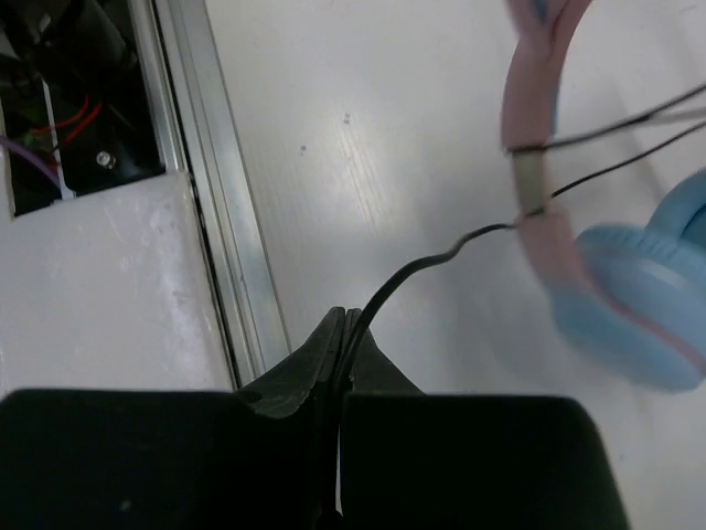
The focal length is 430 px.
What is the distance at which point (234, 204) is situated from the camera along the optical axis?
12.56 inches

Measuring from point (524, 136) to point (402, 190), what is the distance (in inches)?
5.67

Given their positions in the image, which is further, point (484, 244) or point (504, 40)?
point (504, 40)

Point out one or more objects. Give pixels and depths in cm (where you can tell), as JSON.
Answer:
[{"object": "headband", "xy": [530, 101], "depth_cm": 17.6}, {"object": "black cable", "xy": [426, 262]}, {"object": "metal rail", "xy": [214, 220], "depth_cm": 31.8}]

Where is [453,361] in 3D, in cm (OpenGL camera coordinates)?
(6.3, -6.9, -30.0)

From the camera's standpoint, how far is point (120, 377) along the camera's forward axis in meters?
0.291

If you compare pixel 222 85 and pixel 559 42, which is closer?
pixel 559 42

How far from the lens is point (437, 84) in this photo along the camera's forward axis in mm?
337

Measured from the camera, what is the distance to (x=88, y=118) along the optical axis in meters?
0.319

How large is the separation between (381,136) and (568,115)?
0.147m

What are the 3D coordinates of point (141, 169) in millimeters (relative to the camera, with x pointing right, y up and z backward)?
(-161, 67, -314)

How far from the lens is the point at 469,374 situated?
0.298 meters

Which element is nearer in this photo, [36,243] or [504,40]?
[36,243]

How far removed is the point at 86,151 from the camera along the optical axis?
31.5 cm

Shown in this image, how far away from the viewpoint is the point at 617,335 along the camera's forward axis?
19.0 cm

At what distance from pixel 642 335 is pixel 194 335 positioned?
10.29 inches

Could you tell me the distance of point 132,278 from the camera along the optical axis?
30.3 cm

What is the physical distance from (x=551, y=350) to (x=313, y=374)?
0.853 ft
